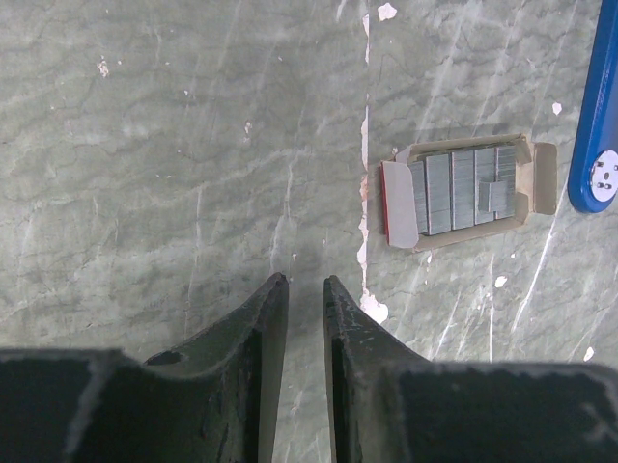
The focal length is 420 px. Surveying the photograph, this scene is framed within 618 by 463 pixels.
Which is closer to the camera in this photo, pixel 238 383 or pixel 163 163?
pixel 238 383

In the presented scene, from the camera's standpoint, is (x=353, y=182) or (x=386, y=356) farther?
(x=353, y=182)

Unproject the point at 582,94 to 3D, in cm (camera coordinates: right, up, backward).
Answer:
(14.8, 7.4, -21.9)

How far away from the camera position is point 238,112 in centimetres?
14.5

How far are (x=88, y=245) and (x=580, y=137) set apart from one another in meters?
0.241

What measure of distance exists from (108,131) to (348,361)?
0.103 m

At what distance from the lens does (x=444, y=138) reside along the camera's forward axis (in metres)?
0.184

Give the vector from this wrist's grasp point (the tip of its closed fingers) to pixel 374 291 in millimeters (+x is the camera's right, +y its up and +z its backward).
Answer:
(30, -8, -31)

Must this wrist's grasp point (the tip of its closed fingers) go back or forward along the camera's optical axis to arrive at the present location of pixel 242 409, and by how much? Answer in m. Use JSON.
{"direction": "back", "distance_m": 0.078}

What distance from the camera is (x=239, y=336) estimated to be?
90 mm

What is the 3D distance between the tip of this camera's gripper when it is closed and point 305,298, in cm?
2.0

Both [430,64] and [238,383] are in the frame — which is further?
[430,64]

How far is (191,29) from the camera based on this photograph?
0.134 metres

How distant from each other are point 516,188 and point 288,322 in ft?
0.422

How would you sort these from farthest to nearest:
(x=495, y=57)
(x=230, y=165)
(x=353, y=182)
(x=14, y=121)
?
(x=495, y=57)
(x=353, y=182)
(x=230, y=165)
(x=14, y=121)

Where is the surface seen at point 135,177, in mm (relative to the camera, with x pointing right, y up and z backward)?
(-55, 17, -134)

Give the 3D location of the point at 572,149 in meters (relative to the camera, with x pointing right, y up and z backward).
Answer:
(0.144, 0.045, -0.222)

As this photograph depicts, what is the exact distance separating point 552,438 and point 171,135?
133 mm

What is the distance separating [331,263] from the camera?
17.0 cm

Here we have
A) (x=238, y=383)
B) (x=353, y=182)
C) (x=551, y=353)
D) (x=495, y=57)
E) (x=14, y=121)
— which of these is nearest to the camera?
(x=238, y=383)

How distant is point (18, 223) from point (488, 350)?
0.215 metres

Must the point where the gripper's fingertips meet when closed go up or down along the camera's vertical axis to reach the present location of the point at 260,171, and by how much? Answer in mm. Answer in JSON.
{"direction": "up", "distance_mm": 40}

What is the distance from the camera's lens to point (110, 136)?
0.130 metres

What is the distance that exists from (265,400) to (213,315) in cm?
6.2

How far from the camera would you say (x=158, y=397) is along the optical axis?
43 mm

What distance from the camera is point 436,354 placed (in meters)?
0.203

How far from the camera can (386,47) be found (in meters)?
0.165
